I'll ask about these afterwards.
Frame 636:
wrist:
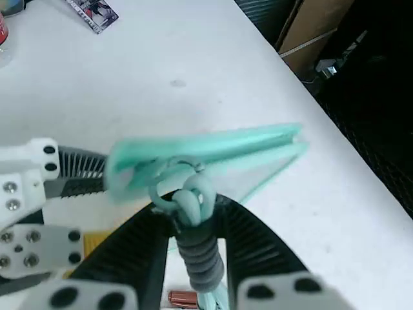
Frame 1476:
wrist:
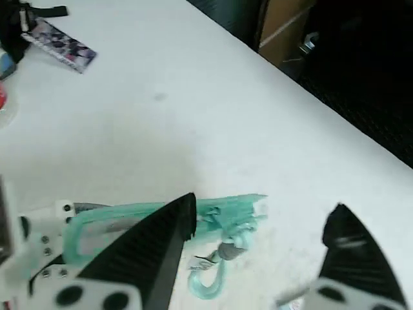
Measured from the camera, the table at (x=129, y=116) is 456 mm away.
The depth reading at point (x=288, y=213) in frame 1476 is 410 mm.
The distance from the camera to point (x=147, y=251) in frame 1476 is 95 mm.
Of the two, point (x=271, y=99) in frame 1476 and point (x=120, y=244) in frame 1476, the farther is point (x=271, y=99) in frame 1476.
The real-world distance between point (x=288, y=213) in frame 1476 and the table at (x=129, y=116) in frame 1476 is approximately 281 mm.
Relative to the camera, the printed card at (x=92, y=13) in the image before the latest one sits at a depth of 433 mm.
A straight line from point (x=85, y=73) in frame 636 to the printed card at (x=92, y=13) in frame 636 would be 104 mm long.
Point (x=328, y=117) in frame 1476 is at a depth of 506 mm.
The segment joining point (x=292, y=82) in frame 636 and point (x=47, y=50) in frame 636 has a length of 384 mm.
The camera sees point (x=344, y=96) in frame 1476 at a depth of 631 mm.
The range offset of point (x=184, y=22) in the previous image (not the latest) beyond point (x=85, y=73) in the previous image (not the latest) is 100 mm.
